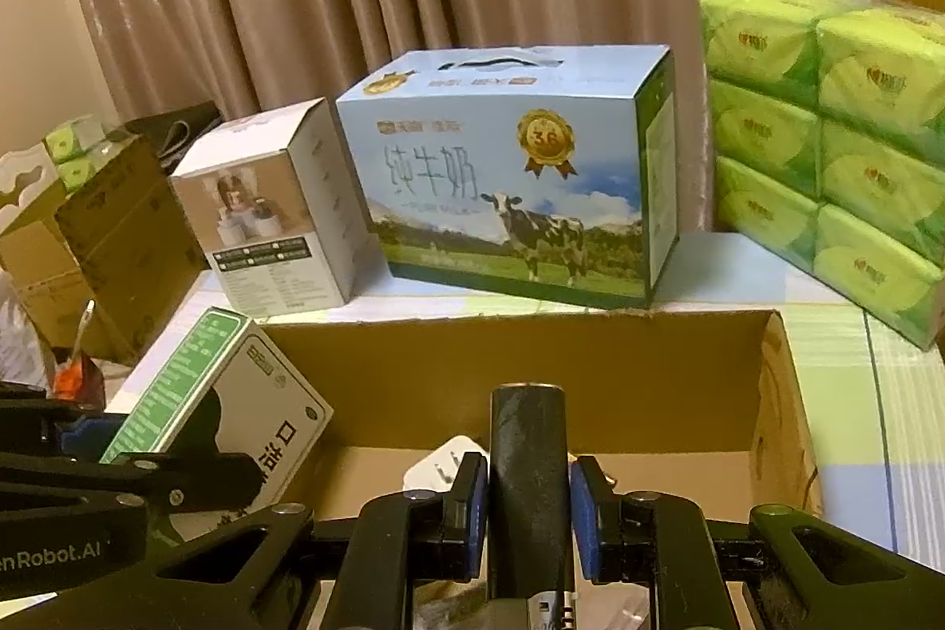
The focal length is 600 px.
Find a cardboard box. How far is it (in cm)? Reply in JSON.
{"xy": [523, 172], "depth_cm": 46.4}
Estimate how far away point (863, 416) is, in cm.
39.4
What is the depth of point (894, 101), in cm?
33.8
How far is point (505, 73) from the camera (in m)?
0.452
